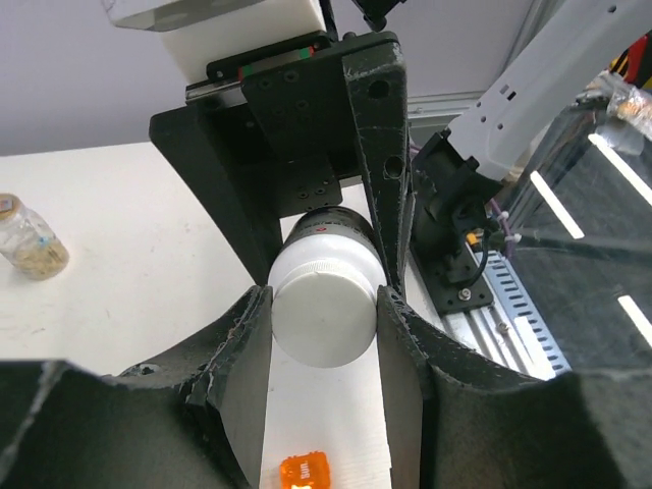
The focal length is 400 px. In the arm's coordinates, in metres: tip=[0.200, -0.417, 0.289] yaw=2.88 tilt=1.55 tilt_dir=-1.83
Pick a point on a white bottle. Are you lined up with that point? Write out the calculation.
White bottle: at (327, 274)
Going straight down, the gripper lands at: (326, 296)
Error right in the picture ~ 0.000 m
Error up in the picture ~ -0.001 m
Picture right, in the arm's axes = (cos(yaw), sin(yaw)) = (cos(2.88), sin(2.88)) = (-0.966, 0.259)
Picture up, in the arm's axes = (-sin(yaw), cos(yaw)) = (-0.259, -0.966)
Move = error right * picture right + error up * picture up = 0.000 * (-0.966, 0.259) + (-0.001) * (-0.259, -0.966) = (0.000, 0.001) m
Goal = tip + move = (0.200, -0.417) + (0.000, 0.001) = (0.200, -0.416) m
Distance to move = sqrt(0.000**2 + 0.001**2) = 0.001 m
Lined up (within 0.02 m)? 0.001 < 0.02, so yes
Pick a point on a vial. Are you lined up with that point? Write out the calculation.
Vial: at (33, 249)
Going straight down, the gripper lands at: (326, 296)
Error right in the picture ~ -0.307 m
Error up in the picture ~ 0.176 m
Picture right, in the arm's axes = (cos(yaw), sin(yaw)) = (cos(2.88), sin(2.88)) = (-0.966, 0.259)
Picture up, in the arm's axes = (-sin(yaw), cos(yaw)) = (-0.259, -0.966)
Move = error right * picture right + error up * picture up = -0.307 * (-0.966, 0.259) + 0.176 * (-0.259, -0.966) = (0.251, -0.250) m
Goal = tip + move = (0.200, -0.417) + (0.251, -0.250) = (0.451, -0.667) m
Distance to move = sqrt(0.251**2 + (-0.250)**2) = 0.354 m
Lined up (within 0.02 m)? 0.354 >= 0.02, so no
